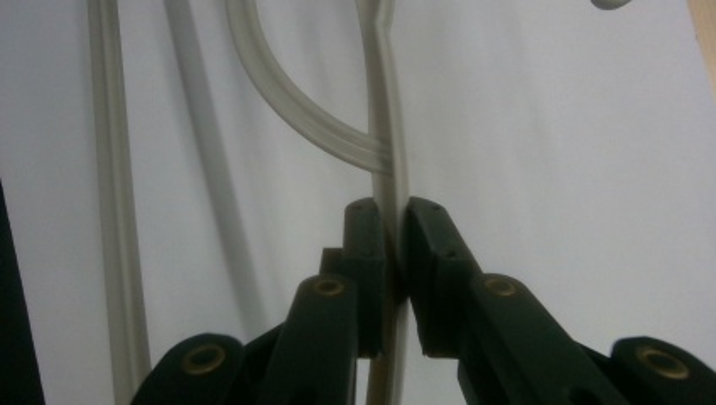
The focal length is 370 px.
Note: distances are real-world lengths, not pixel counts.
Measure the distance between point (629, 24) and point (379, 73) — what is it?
0.32 metres

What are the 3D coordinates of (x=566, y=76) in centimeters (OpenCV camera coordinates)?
(15.7, -9.4, 27.4)

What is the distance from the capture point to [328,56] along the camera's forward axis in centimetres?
21.2

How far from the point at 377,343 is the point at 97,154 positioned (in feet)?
0.54

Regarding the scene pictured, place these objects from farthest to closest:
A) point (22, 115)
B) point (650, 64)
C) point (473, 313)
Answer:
1. point (650, 64)
2. point (22, 115)
3. point (473, 313)

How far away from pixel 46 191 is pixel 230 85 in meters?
0.10

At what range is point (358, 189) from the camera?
21.1cm

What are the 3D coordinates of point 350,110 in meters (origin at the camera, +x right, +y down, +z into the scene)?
(-0.004, -0.054, 0.214)

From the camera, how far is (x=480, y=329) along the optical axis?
0.197 ft

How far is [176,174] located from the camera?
18.0cm

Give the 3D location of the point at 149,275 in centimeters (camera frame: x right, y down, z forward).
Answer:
(-9.8, 3.5, 17.2)

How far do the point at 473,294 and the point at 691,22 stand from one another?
1.463 ft

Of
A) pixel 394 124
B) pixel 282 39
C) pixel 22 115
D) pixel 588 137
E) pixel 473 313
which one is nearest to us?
pixel 473 313

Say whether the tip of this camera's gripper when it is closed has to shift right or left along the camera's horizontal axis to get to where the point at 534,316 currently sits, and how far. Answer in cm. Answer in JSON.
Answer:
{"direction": "right", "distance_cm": 1.9}

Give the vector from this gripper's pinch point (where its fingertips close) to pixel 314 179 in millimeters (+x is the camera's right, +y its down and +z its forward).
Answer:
(-32, -19, 91)

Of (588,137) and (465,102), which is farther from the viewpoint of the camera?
(588,137)

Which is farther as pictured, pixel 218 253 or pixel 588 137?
pixel 588 137

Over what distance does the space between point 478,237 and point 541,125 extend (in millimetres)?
97

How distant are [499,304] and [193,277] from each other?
0.16 m

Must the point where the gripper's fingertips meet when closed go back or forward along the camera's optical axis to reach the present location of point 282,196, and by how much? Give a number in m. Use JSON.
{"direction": "forward", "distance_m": 0.084}

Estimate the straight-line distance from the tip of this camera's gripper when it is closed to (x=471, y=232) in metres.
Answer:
0.14

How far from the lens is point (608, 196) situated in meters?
0.28

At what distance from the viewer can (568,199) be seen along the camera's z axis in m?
0.26

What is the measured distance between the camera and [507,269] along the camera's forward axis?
0.24 metres

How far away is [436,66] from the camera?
23.6 cm

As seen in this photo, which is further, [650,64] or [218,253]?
[650,64]

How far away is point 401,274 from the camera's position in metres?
0.09
